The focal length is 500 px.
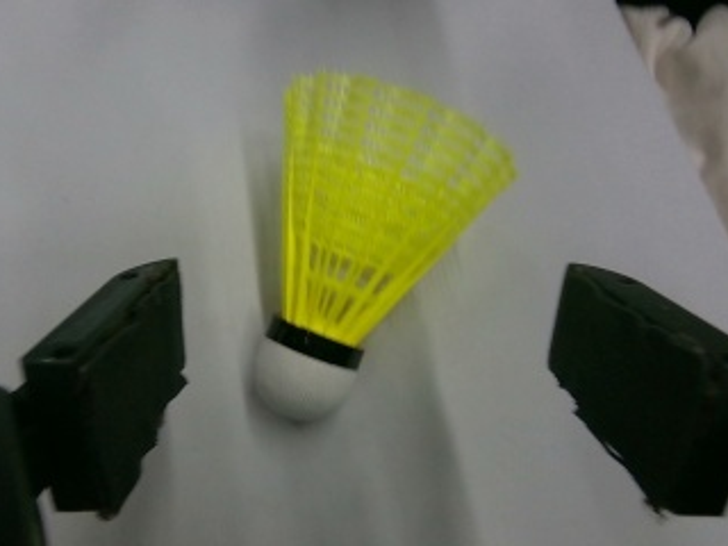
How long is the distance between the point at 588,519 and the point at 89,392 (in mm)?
136

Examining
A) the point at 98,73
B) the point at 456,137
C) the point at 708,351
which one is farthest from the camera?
the point at 98,73

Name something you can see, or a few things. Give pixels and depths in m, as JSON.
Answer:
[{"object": "shuttlecock", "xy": [376, 228], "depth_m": 0.118}, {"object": "cork", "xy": [303, 378], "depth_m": 0.120}]

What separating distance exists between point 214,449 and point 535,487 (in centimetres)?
9.1

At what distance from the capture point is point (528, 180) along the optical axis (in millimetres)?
173

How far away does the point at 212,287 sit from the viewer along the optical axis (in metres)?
0.150

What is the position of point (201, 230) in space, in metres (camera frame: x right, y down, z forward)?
(-0.053, -0.014, 0.155)

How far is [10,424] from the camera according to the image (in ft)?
0.186

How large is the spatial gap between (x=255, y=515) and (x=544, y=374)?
0.305 feet

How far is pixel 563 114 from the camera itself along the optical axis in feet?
0.599

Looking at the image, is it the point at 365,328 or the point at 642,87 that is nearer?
the point at 365,328

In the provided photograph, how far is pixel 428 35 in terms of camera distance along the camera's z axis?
0.188 meters

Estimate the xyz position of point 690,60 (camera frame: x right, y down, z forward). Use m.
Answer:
(0.145, -0.095, 0.232)

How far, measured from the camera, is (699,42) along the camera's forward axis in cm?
23.3

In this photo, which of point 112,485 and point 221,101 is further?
point 221,101

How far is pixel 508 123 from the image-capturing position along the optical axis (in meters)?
0.179

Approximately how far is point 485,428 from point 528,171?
8.7cm

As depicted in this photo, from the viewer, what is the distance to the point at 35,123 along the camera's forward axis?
161 mm
